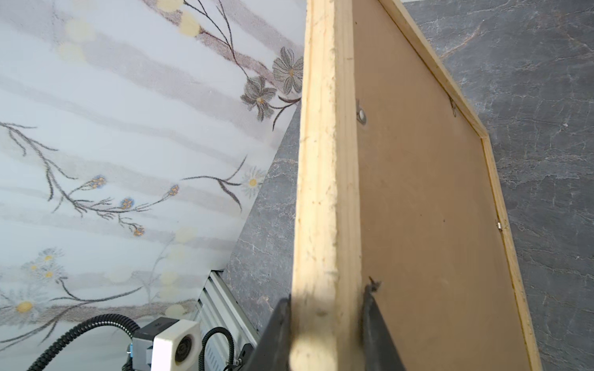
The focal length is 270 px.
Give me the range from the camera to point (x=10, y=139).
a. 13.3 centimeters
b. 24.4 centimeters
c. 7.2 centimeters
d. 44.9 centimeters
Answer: d
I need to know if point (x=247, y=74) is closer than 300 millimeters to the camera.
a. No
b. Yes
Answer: a
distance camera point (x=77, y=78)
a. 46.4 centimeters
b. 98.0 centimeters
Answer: a
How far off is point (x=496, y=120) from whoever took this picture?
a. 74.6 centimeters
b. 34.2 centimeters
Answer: b
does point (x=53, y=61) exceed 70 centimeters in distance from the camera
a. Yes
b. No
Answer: b
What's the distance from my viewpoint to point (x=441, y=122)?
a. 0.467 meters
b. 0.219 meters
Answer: b
